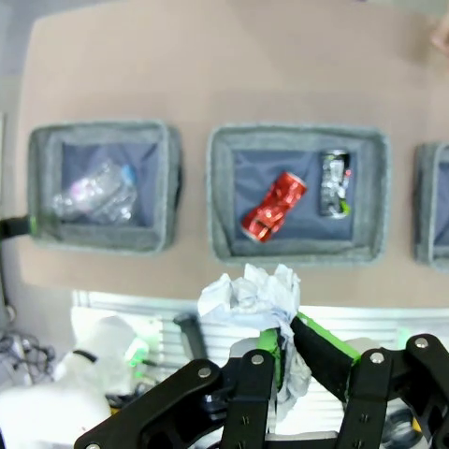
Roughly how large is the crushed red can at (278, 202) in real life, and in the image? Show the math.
Actual span: about 12.6 cm
Edges: (249, 237), (300, 178)
Span in pixels = sqrt((300 - 249)^2 + (237 - 178)^2) = 78 px
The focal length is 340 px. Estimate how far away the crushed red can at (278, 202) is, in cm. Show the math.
Depth = focal length * actual span / span in pixels = 340 * 12.6 / 78 = 54.9 cm
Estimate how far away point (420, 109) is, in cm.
57.7
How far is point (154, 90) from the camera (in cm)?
57.0
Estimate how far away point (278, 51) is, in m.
0.560
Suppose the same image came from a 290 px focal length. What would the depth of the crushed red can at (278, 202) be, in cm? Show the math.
Depth = focal length * actual span / span in pixels = 290 * 12.6 / 78 = 46.8 cm
